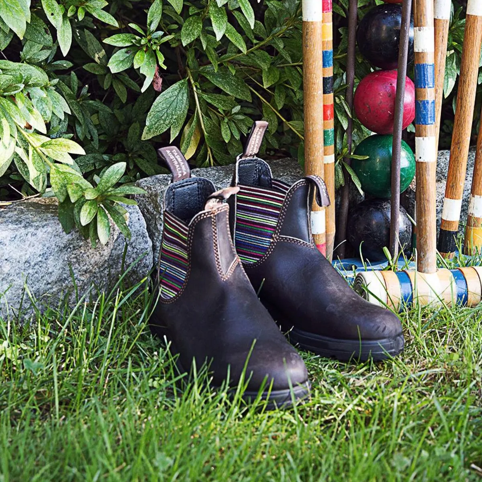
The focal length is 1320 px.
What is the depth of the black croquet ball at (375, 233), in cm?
173.2
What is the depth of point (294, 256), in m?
1.542
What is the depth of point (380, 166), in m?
1.714
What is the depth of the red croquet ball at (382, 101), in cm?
167.8
